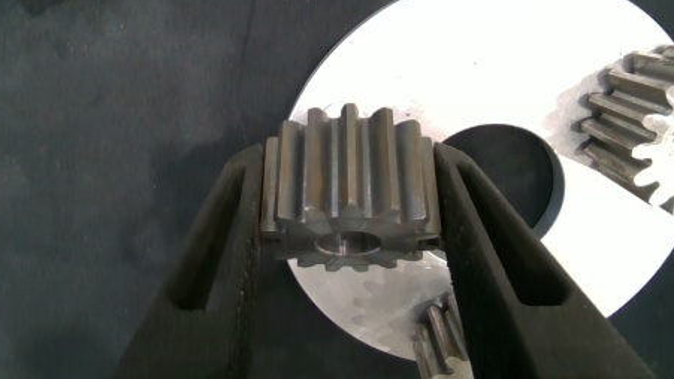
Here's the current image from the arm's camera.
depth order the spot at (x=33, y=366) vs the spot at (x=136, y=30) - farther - The spot at (x=33, y=366)
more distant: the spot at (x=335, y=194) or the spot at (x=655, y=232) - The spot at (x=655, y=232)
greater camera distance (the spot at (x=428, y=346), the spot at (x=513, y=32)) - The spot at (x=428, y=346)
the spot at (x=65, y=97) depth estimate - 15.0 centimeters
